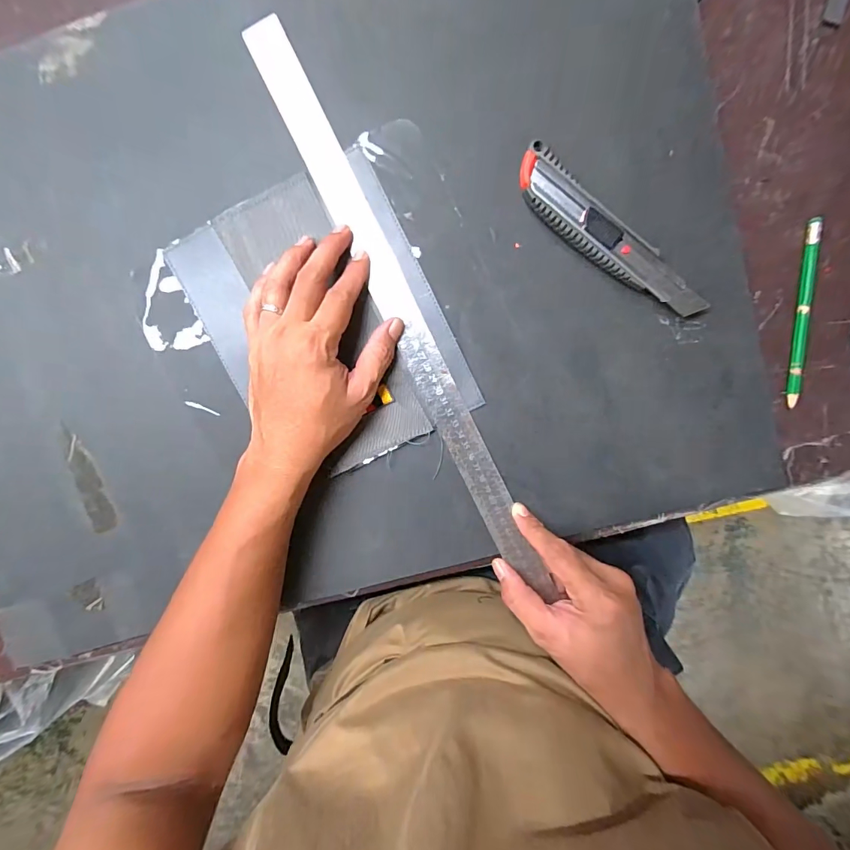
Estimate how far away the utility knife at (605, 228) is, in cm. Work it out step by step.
Edges: (521, 161), (688, 318)
Physical size parallel to the image plane ~ 17.1 cm
Size in pixels = sqrt((688 - 521)**2 + (318 - 161)**2) = 229 px
Focal length ~ 420 px
Distance from the camera = focal length * physical size / size in pixels = 420 * 17.1 / 229 = 31.4 cm
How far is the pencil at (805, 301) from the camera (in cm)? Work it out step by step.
Edges: (815, 217), (790, 408)
Physical size parallel to the image plane ~ 14.5 cm
Size in pixels = sqrt((815 - 790)**2 + (408 - 217)**2) = 193 px
Distance from the camera = focal length * physical size / size in pixels = 420 * 14.5 / 193 = 31.6 cm
